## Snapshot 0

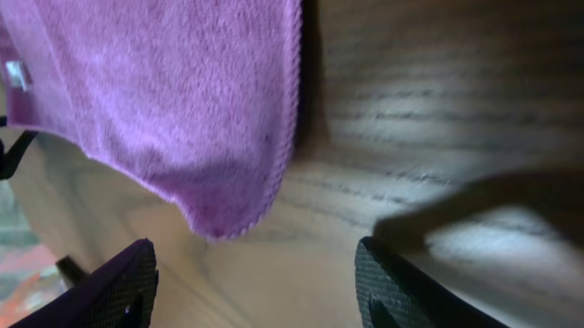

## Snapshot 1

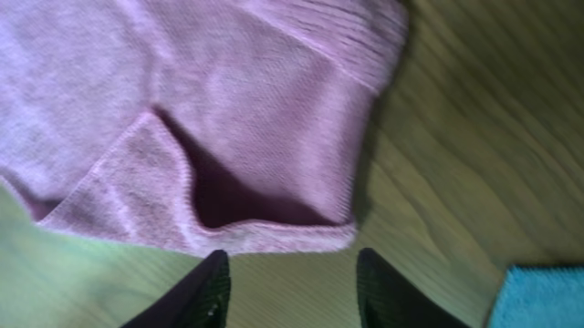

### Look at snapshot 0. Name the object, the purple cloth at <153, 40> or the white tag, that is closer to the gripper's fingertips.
The purple cloth.

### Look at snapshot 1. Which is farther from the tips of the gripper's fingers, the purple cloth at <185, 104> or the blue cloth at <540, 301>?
The blue cloth.

